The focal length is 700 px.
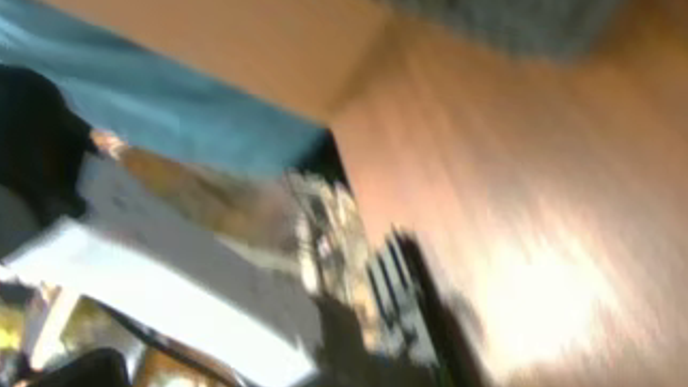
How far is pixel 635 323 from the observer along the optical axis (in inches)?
17.85

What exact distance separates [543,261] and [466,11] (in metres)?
0.21

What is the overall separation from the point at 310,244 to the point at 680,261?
8.718 ft

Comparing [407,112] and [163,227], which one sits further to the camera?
[407,112]

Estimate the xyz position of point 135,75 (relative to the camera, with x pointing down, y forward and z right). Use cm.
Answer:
(-19.8, 120.3, -34.1)

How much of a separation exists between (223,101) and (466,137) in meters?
0.66

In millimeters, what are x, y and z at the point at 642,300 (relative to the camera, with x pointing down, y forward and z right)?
(74, 455, 203)

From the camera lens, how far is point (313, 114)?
105.5 cm

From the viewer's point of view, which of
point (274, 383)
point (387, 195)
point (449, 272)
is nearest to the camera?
point (274, 383)

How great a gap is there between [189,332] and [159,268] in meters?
0.06

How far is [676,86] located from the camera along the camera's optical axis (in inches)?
19.02

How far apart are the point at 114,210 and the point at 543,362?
320mm

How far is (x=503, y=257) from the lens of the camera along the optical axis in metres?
0.60

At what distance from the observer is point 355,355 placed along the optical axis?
53.5 cm

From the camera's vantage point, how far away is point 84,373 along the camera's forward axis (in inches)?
3.61

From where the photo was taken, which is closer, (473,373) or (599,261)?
(599,261)

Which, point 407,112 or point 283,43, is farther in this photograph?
point 283,43

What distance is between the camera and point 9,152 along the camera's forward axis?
355mm

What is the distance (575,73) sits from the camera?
23.19 inches

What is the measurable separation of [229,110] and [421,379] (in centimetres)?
80.7

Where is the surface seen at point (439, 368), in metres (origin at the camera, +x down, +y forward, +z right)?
(0.147, 0.593, 0.082)

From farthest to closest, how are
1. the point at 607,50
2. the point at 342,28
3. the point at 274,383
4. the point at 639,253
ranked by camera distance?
1. the point at 342,28
2. the point at 607,50
3. the point at 274,383
4. the point at 639,253

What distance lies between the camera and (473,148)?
69.2cm
